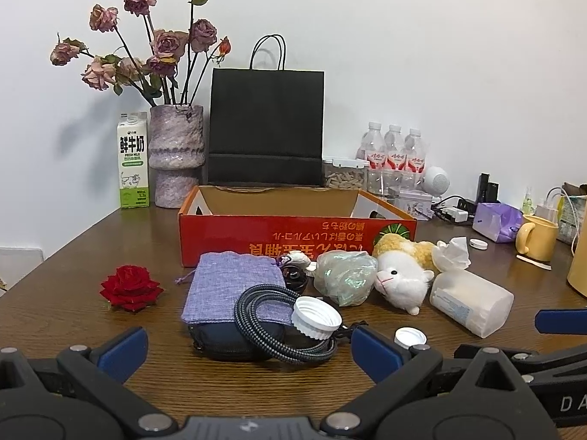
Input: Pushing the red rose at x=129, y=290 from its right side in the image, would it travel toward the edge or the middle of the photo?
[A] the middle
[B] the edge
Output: [B] the edge
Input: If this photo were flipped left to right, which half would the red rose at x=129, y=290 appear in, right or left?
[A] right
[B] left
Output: [A] right
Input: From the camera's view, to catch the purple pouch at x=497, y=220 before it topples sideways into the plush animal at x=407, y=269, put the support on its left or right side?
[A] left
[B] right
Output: [A] left
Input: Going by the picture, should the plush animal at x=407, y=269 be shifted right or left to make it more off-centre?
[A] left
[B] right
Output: [B] right
